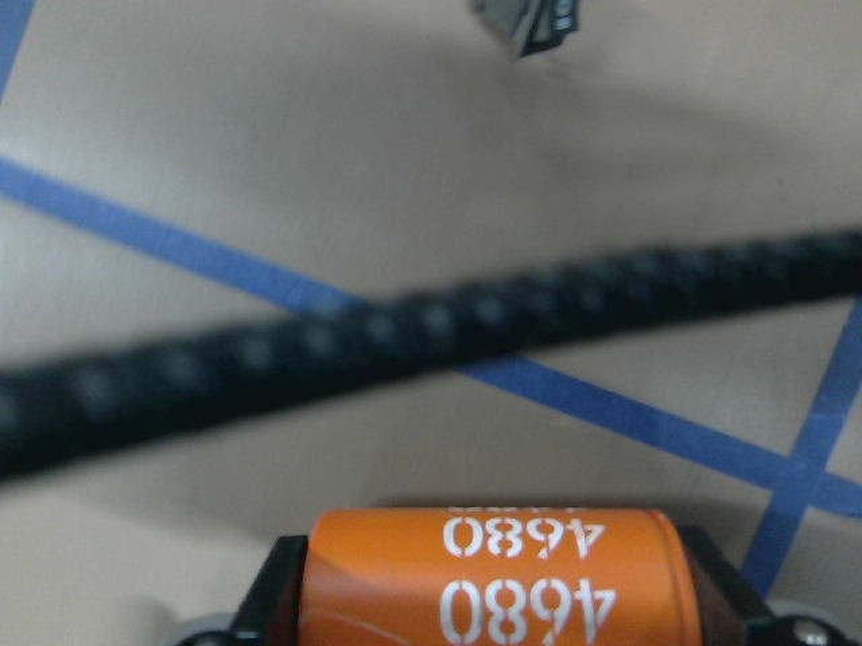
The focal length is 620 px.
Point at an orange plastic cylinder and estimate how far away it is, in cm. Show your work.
Location: (396, 578)
Endpoints: (305, 576), (690, 576)
Span in the image = 690 - 305 = 385 px
Physical span ≈ 7.9 cm
Distance from the camera = focal length × physical span / span in the image = 620 × 7.9 / 385 = 12.7 cm
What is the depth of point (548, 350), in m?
0.167
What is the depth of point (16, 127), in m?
0.169
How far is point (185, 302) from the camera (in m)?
0.169
